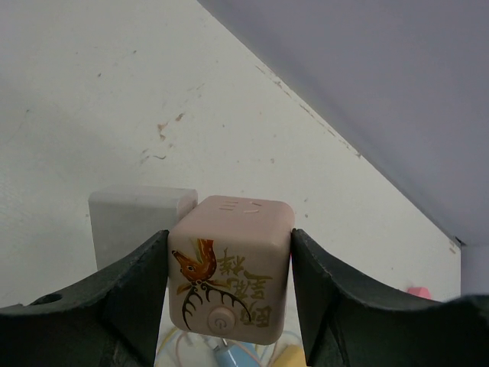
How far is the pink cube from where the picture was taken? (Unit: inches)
5.1 inches.
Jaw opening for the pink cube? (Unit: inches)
2.1 inches.
